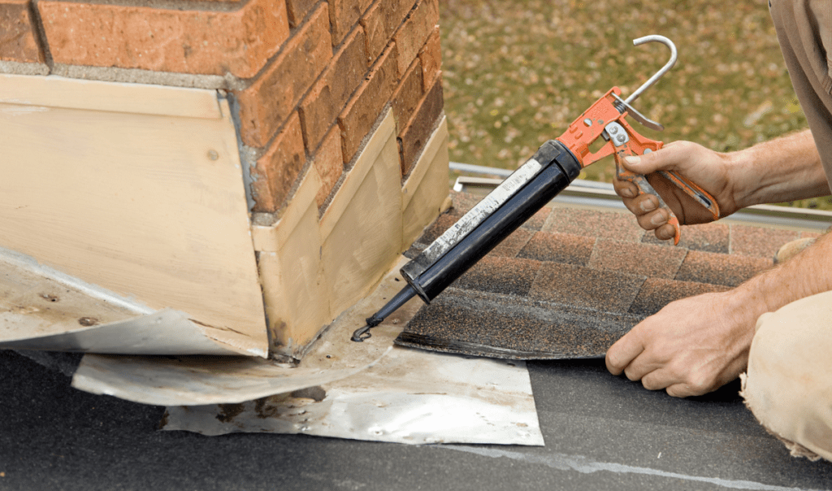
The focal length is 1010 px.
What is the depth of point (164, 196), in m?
0.766
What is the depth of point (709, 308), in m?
0.849
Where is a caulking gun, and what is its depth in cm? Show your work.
Pixel: (539, 193)
Endpoints: (352, 338), (673, 63)
Size in the image = sqrt((673 - 352)^2 + (338 - 63)^2) = 423 px
True size: about 36.8 cm
Depth = focal length * true size / size in the image = 1010 * 36.8 / 423 = 87.9 cm
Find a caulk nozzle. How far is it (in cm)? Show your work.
Pixel: (383, 313)
Endpoints: (353, 341), (413, 287)
Size in the image = sqrt((413 - 353)^2 + (341 - 287)^2) = 81 px
True size: about 6.9 cm
Depth = focal length * true size / size in the image = 1010 * 6.9 / 81 = 86.0 cm
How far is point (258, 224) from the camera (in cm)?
76.4
